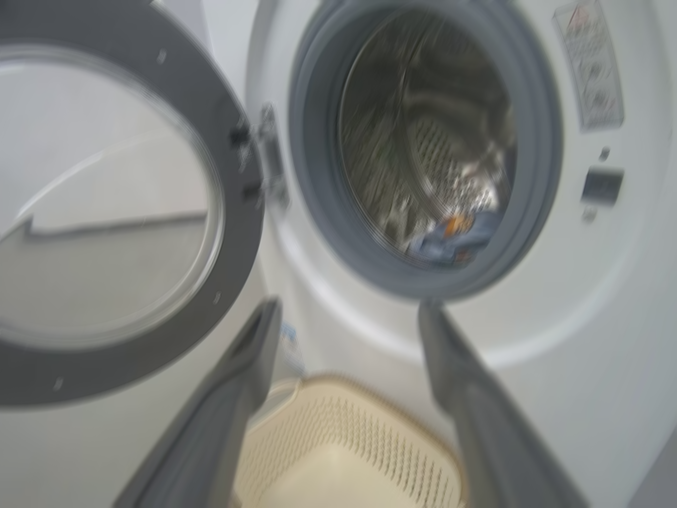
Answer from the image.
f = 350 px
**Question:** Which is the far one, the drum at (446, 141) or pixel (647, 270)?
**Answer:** the drum at (446, 141)

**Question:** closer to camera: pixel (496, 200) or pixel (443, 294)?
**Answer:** pixel (443, 294)

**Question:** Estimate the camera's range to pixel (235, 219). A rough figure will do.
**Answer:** 503 mm

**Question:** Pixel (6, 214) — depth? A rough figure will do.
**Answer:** 361 mm

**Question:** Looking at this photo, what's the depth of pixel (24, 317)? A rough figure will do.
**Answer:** 386 mm

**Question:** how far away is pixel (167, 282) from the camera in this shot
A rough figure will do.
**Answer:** 473 mm

